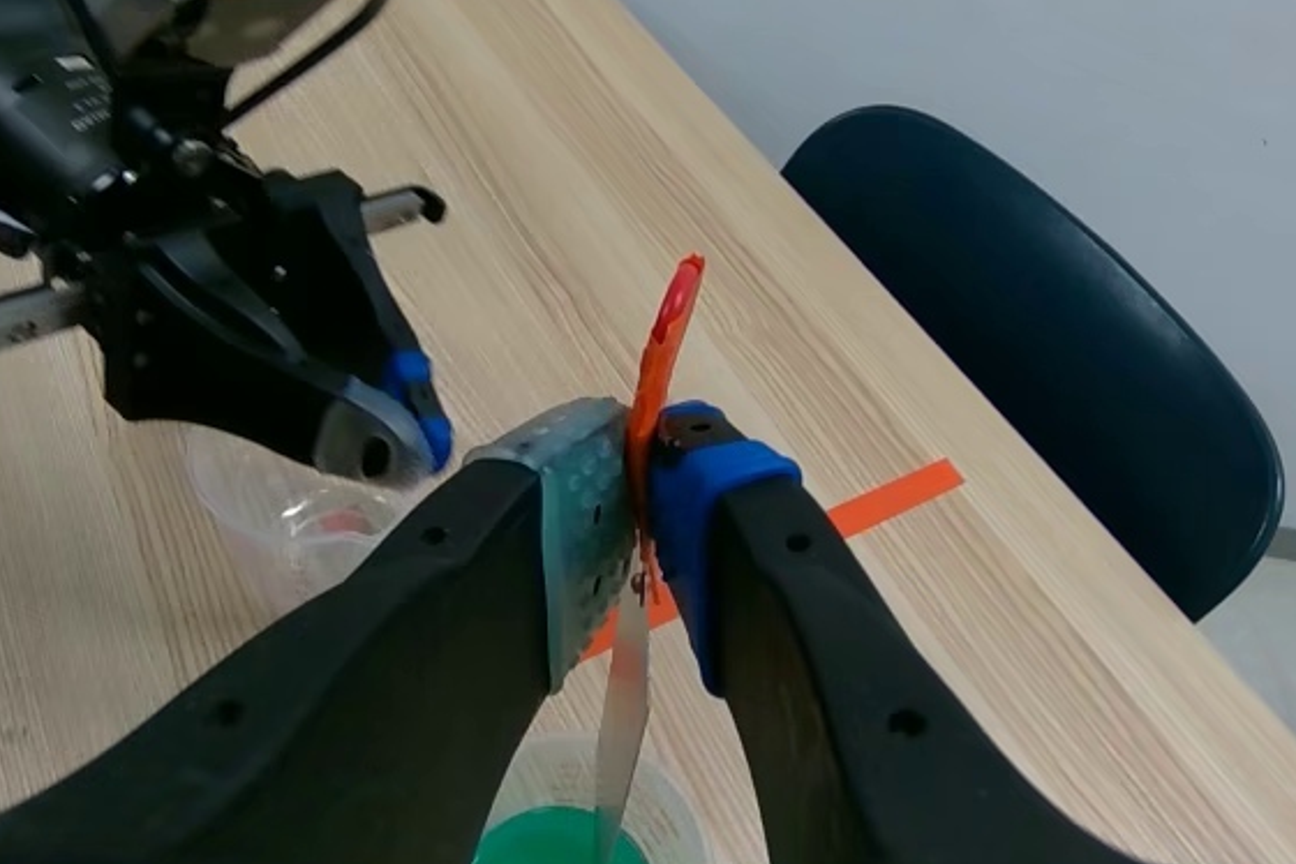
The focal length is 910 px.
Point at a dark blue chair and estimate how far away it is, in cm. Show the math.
Position in the image: (1038, 349)
Edges: (856, 109), (1264, 553)
Span in the image = √((1264 − 856)² + (553 − 109)²) = 603 px
Actual span ≈ 40.7 cm
Distance = focal length × actual span / span in the image = 910 × 40.7 / 603 = 61.4 cm
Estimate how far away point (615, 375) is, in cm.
52.9
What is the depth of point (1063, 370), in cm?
59.1
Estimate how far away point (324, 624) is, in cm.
7.1
